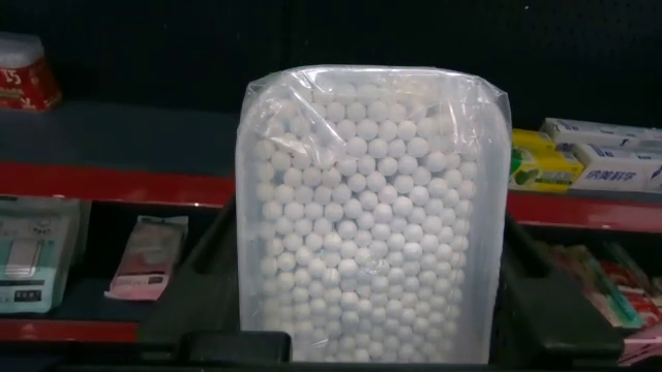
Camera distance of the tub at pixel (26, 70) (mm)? 429
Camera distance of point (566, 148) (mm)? 460
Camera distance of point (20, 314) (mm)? 656
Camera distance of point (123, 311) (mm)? 690
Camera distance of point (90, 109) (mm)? 485
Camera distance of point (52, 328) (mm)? 667
